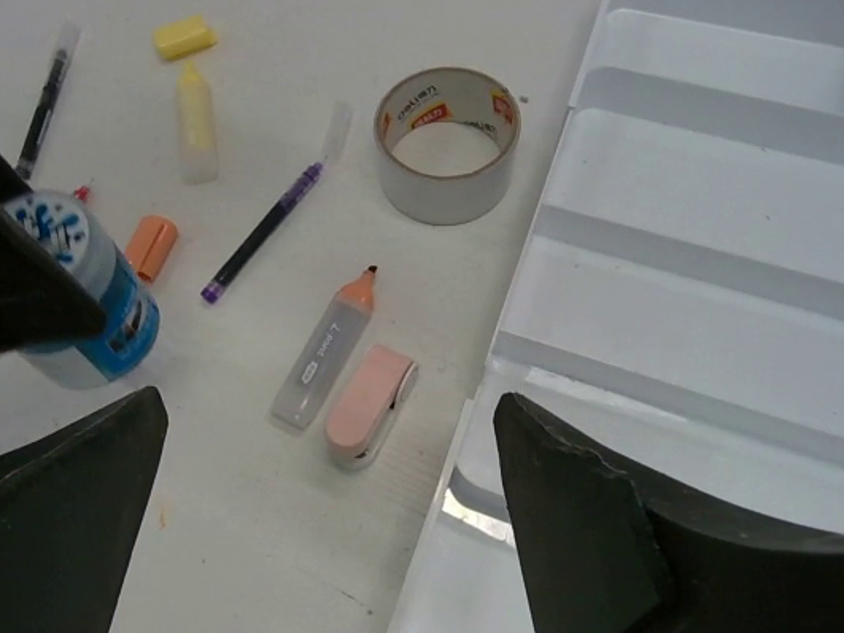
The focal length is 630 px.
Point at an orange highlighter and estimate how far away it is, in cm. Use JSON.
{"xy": [317, 368], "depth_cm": 34.5}
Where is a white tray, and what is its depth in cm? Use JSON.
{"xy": [681, 318], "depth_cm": 34.0}
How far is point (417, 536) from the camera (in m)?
0.318
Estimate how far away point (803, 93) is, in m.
0.388
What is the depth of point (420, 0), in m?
0.456
